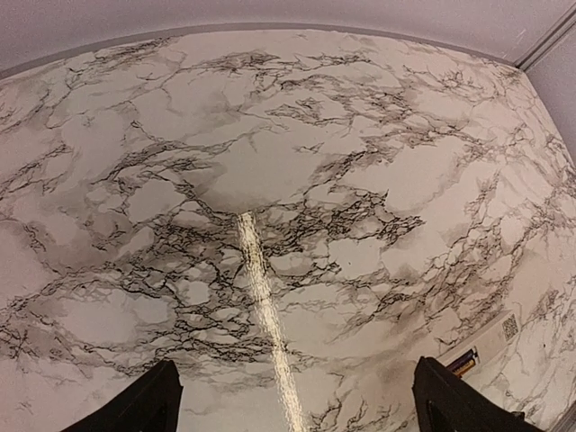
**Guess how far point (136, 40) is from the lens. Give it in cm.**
The depth is 32.9 cm.

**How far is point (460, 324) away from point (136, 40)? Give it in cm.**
Around 55.0 cm, point to point.

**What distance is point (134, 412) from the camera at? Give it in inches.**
About 2.5 in.

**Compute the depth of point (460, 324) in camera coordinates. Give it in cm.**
Around 30.1 cm.

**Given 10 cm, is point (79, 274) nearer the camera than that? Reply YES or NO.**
NO.

